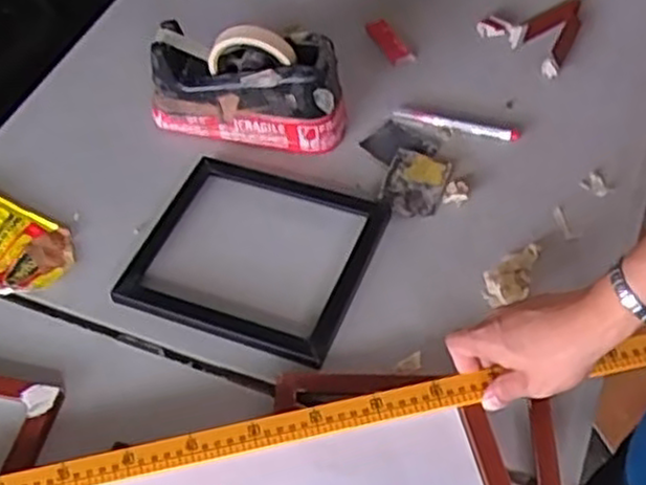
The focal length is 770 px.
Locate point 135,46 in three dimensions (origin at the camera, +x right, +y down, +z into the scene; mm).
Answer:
(-236, -246, 995)

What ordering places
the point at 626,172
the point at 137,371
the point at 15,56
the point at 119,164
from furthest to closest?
the point at 15,56, the point at 119,164, the point at 626,172, the point at 137,371

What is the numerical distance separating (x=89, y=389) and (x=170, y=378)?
0.242 ft

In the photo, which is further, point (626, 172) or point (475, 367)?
point (626, 172)

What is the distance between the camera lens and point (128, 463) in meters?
0.592

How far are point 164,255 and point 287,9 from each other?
1.435ft

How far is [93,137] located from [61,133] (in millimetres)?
35

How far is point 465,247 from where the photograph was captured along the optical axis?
29.82 inches

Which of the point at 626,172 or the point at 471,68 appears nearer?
the point at 626,172

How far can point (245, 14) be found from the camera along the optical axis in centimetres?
105.1

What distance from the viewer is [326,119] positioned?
811 millimetres

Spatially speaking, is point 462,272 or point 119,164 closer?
point 462,272

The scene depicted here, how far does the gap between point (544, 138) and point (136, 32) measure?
1.730 ft

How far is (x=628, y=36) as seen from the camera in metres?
0.924

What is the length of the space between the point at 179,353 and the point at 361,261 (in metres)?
0.193

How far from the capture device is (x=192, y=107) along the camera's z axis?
2.733 ft

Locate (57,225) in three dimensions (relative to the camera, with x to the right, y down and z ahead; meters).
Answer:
(-0.271, -0.017, 0.795)

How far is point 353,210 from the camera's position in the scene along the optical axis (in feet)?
2.551

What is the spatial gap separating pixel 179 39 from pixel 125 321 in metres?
0.294

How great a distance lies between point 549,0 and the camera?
0.967m

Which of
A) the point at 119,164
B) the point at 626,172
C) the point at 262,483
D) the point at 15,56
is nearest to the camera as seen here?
the point at 262,483

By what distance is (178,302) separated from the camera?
0.719m

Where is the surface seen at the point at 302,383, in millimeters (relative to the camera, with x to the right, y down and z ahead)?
(-18, 121, 652)
